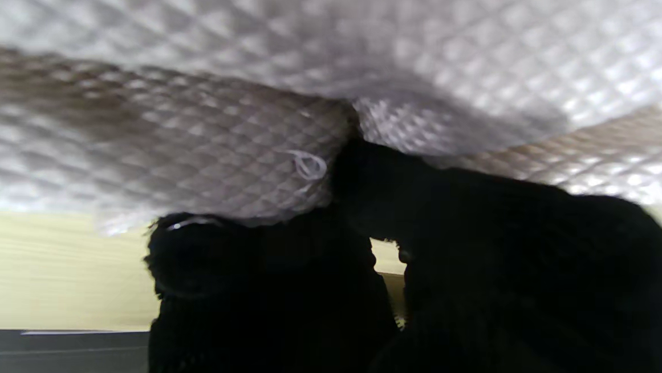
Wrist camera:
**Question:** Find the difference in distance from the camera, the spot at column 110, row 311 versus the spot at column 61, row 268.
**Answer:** 4.5 in.

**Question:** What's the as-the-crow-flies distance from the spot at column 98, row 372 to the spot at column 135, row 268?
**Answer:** 15.8 in.

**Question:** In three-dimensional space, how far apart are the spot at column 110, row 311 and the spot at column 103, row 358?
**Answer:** 9.6 in.

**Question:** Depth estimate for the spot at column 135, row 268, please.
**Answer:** 7.6 in.

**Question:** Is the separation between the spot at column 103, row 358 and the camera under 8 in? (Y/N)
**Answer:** N.

